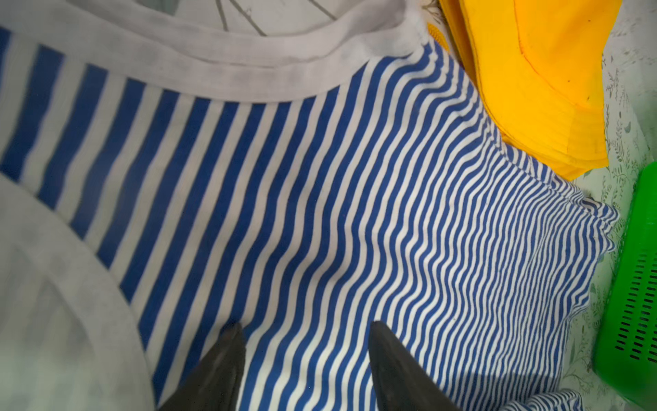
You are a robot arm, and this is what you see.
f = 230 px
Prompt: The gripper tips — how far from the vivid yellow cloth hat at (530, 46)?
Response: Around 211mm, I'd say.

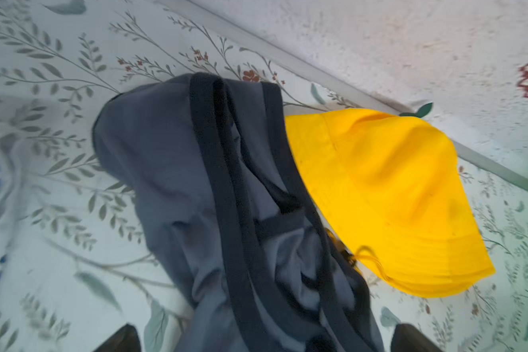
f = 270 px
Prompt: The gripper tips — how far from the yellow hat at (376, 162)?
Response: Around 208mm, I'd say.

